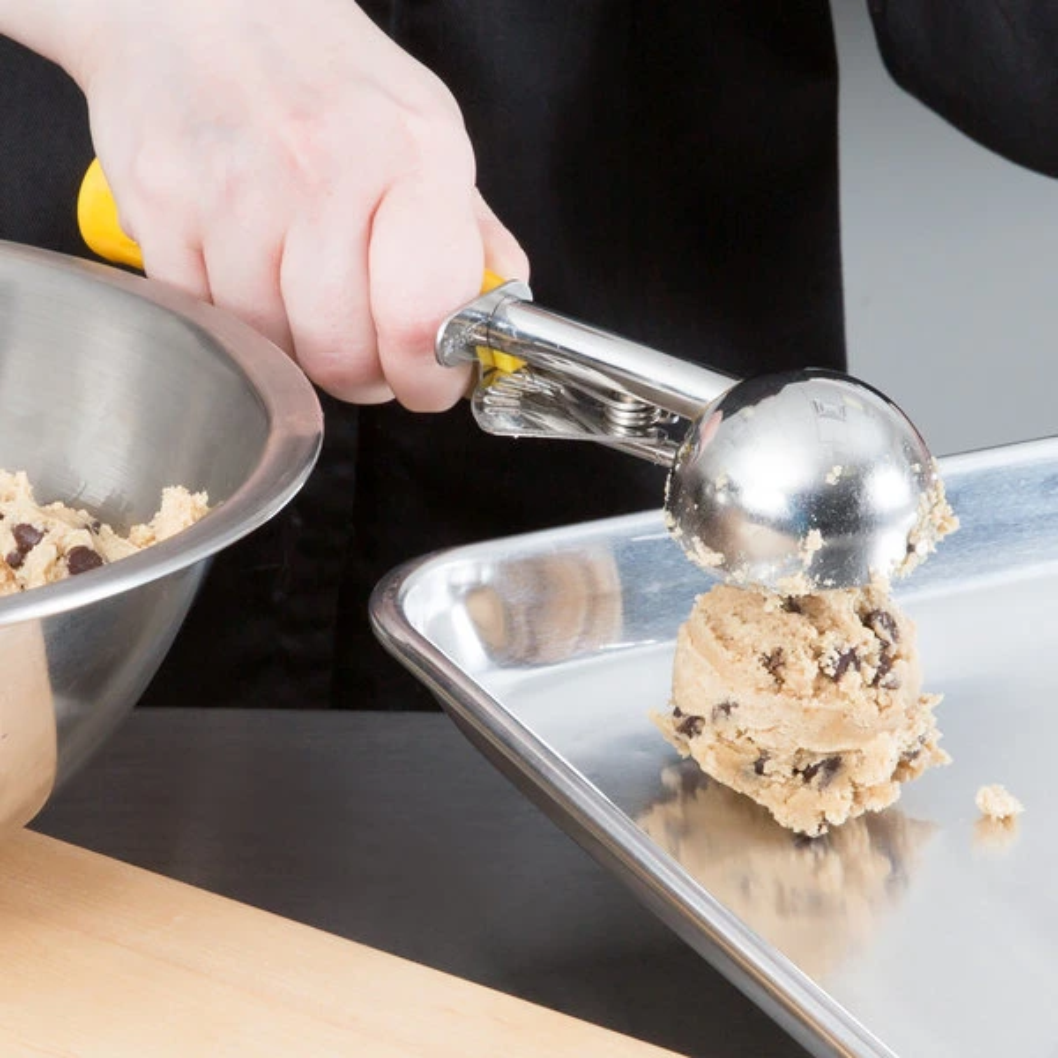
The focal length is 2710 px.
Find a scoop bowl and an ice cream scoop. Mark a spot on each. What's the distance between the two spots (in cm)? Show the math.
Scoop bowl: pixel (799, 482), depth ≈ 55.6 cm
Ice cream scoop: pixel (699, 424), depth ≈ 56.8 cm
Difference in the image plane ≈ 2.3 cm
Depth difference = 56.8 − 55.6 = 1.2 cm
Distance = √(difference in the image plane² + depth difference²) = √(2.3² + 1.2²) = 2.6 cm
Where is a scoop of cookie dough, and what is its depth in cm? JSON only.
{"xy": [803, 700], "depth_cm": 59.7}
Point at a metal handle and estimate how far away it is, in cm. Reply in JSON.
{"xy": [575, 351], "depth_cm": 58.6}
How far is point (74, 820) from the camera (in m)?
0.606
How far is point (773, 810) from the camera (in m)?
0.594
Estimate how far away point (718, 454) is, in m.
0.562
